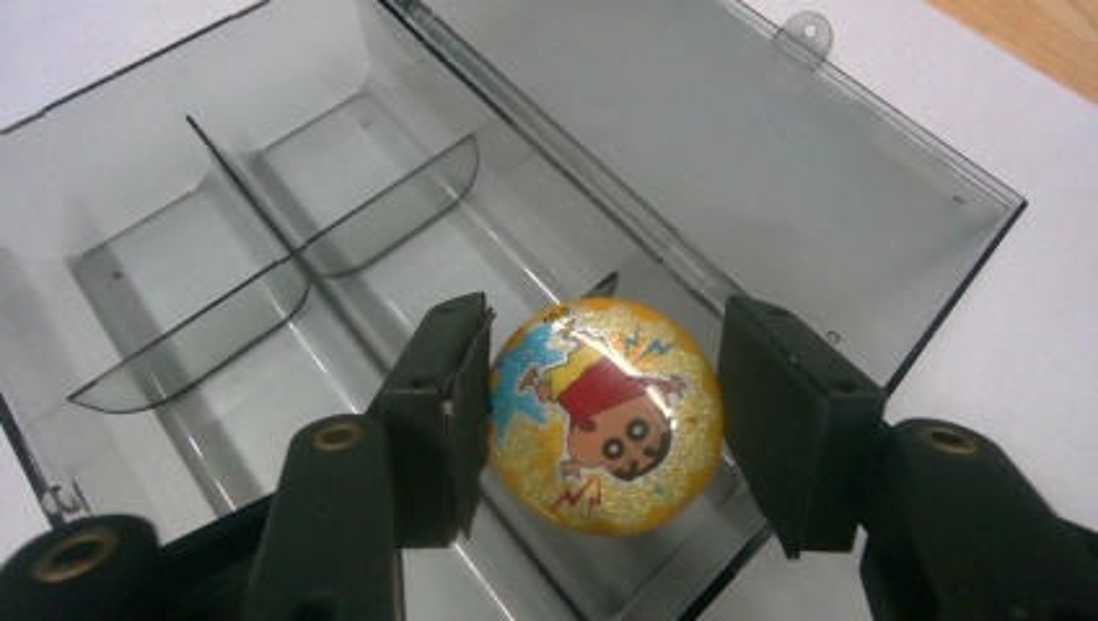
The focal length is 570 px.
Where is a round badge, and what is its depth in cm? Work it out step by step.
Position in the image: (607, 420)
Endpoints: (605, 301), (605, 534)
Size in the image = 534 - 301 = 233 px
Actual size: about 3.7 cm
Distance = focal length * actual size / size in the image = 570 * 3.7 / 233 = 9.1 cm
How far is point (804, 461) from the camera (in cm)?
7.0
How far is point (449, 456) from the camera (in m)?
0.07
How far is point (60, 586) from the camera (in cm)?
4.8
